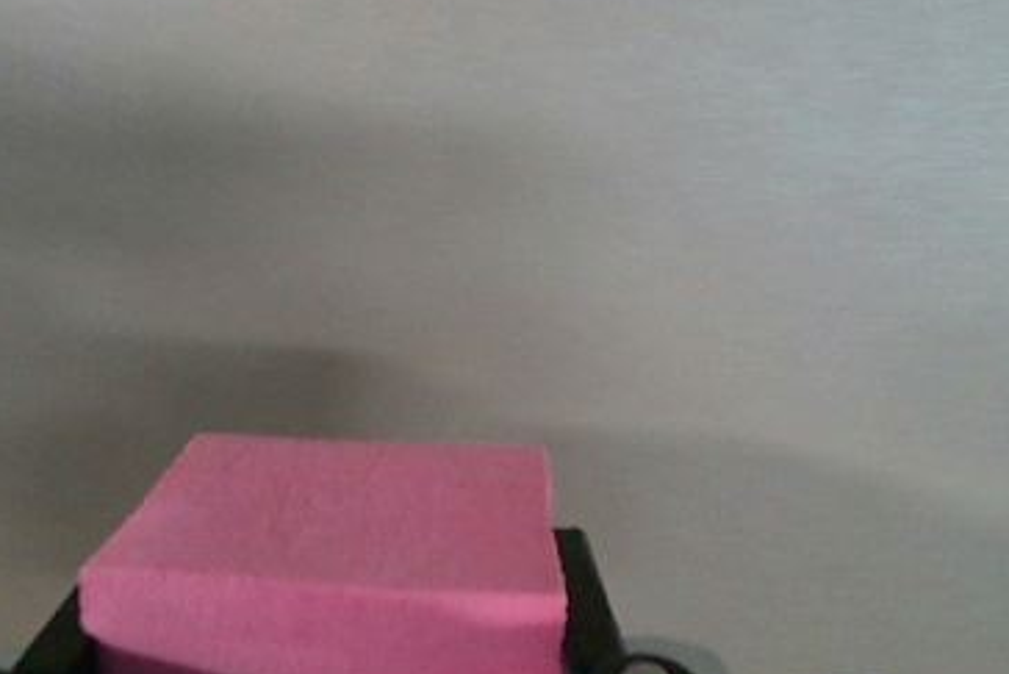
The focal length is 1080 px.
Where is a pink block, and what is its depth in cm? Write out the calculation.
Position in the image: (328, 619)
Endpoints: (95, 639), (561, 639)
Size in the image = 561 - 95 = 466 px
Real size ≈ 5.4 cm
Distance from the camera = focal length · real size / size in the image = 1080 · 5.4 / 466 = 12.5 cm
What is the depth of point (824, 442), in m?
0.248
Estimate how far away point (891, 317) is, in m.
0.245
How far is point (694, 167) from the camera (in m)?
0.248
